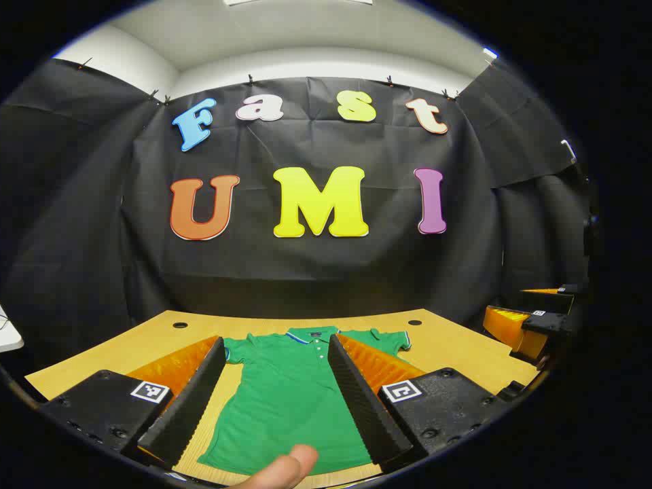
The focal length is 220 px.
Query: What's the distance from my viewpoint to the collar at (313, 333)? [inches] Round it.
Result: 24 in
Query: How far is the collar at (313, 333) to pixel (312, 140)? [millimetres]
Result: 823 mm
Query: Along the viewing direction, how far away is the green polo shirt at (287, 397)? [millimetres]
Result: 299 mm
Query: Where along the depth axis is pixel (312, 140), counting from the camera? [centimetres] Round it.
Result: 81 cm
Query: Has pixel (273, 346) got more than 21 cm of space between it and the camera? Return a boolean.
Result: true
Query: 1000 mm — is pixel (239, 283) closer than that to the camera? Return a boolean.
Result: true
